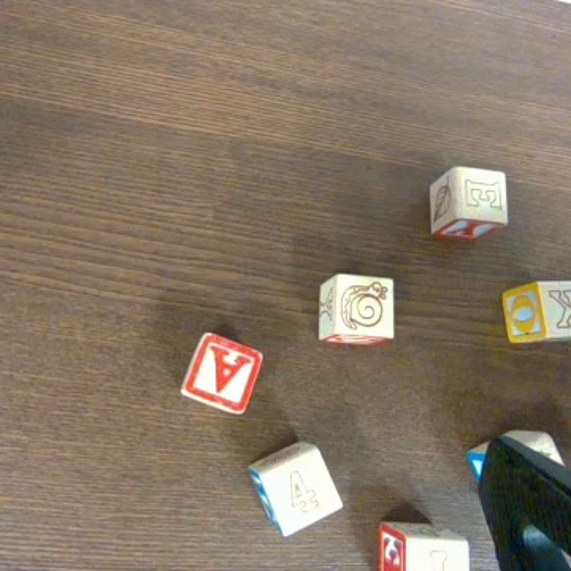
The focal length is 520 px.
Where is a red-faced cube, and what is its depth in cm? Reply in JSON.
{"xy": [219, 381], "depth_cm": 24.1}
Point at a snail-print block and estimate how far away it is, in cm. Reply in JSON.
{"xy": [356, 295], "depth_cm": 26.0}
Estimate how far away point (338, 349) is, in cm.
28.5
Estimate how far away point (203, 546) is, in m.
0.252
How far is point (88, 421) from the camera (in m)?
0.258
